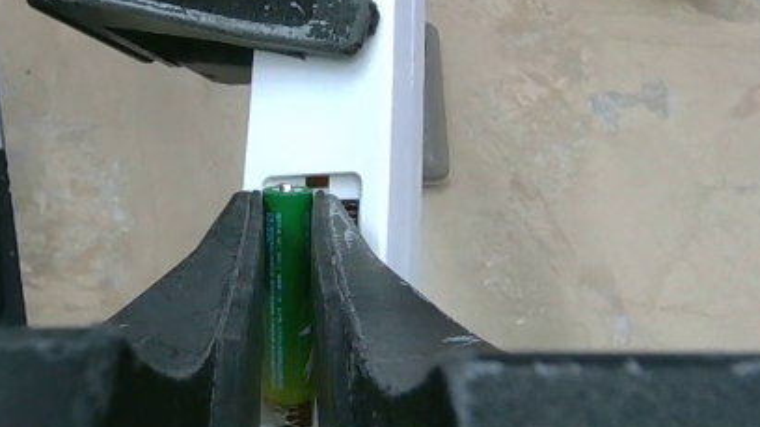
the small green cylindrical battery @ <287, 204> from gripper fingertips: 0.4 in
